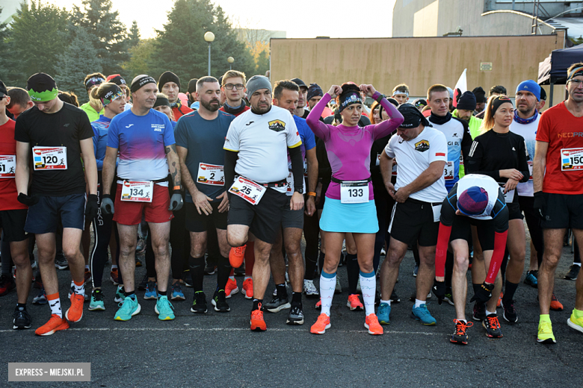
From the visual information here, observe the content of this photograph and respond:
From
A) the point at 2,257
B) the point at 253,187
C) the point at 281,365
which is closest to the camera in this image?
the point at 281,365

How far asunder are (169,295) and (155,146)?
1.72 m

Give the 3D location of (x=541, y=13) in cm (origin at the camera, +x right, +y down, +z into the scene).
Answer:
(1355, -982, 2489)

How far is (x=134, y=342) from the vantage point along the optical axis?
384cm

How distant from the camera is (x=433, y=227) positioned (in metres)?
4.28

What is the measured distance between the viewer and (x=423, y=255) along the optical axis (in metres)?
4.32

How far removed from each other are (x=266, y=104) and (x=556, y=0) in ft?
90.6

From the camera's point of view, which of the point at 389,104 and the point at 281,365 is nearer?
the point at 281,365

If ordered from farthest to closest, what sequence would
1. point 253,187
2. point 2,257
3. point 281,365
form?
1. point 2,257
2. point 253,187
3. point 281,365

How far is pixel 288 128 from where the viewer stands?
414 centimetres

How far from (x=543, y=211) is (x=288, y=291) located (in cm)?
276

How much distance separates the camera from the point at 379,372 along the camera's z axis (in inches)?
132

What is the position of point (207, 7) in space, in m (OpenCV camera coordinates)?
(-7.60, -16.93, 41.53)

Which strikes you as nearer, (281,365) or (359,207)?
(281,365)

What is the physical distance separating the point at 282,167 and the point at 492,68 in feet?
72.8

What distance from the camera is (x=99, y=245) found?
4.68 metres

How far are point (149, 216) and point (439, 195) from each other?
9.13 ft

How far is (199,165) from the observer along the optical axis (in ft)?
14.7

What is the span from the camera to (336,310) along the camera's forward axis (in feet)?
15.3

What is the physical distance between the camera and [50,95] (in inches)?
159

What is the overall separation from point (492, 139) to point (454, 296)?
5.18 feet

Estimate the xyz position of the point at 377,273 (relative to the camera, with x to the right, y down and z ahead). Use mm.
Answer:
(1066, 983, 5672)

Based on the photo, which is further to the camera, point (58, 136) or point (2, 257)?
point (2, 257)
